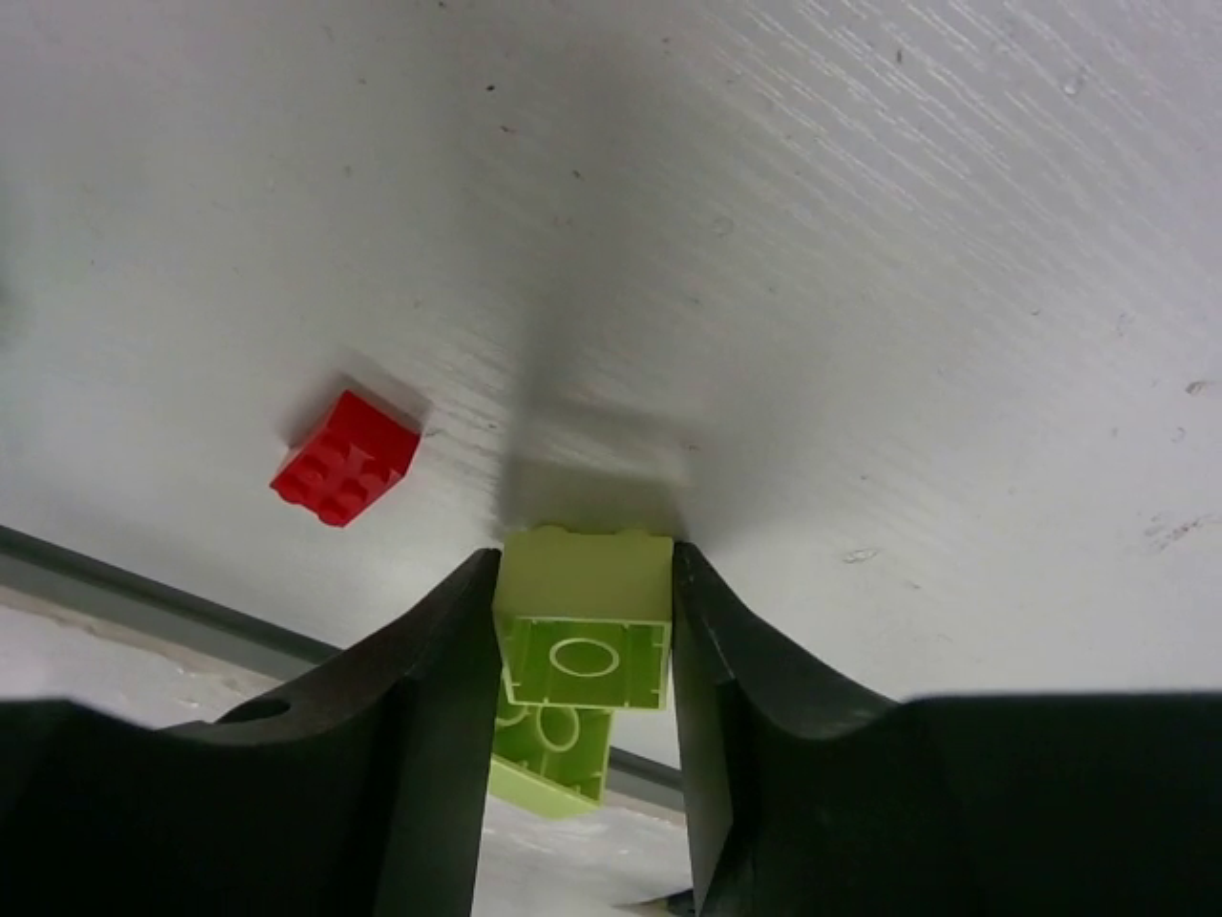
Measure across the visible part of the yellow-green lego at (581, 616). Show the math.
Physical size ≈ 3.3 cm
Edge pixels: (577, 705), (586, 535)
Size in pixels = sqrt((586 - 577)^2 + (705 - 535)^2) = 170 px
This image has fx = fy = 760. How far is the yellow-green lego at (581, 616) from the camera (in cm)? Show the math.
Distance from the camera = focal length * physical size / size in pixels = 760 * 3.3 / 170 = 14.8 cm
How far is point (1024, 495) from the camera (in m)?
0.13
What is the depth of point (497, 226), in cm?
10.2
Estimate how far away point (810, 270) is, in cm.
10.1
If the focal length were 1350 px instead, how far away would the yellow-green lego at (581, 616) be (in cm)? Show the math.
Distance from the camera = focal length * physical size / size in pixels = 1350 * 3.3 / 170 = 26.2 cm
